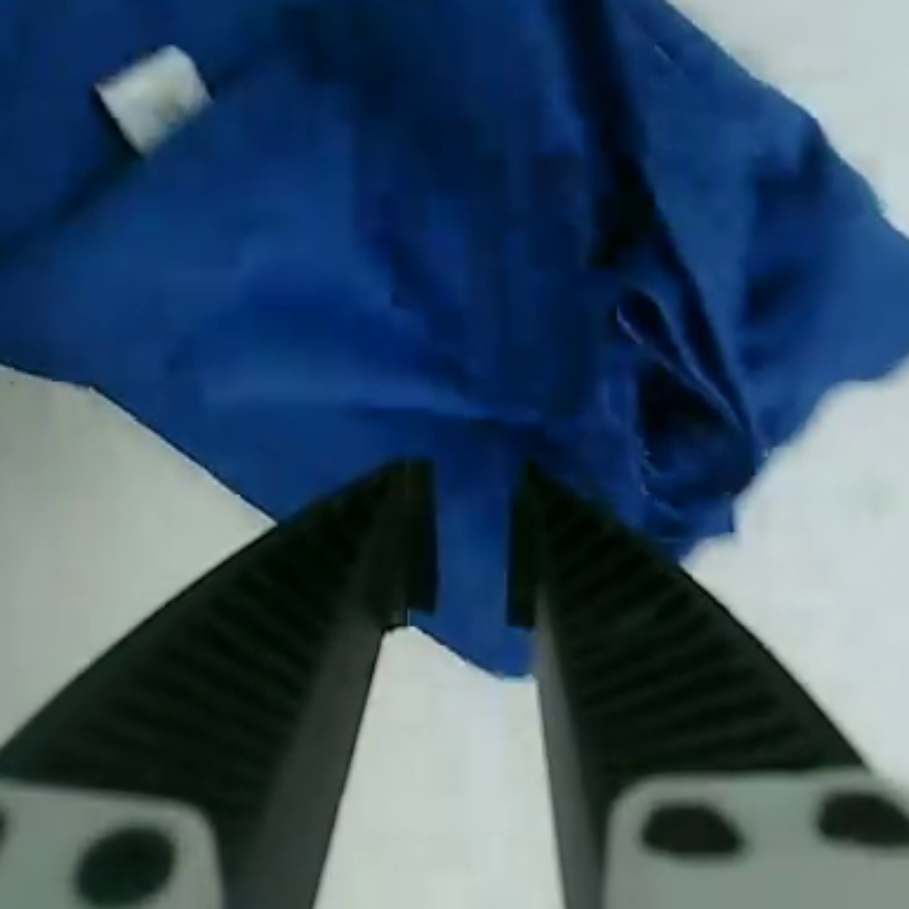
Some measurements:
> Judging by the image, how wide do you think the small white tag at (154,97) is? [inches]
0.7 in.
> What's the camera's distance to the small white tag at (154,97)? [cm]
20.0 cm.
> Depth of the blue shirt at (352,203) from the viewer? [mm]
203 mm.
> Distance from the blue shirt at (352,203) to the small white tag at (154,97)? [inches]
1.6 in.
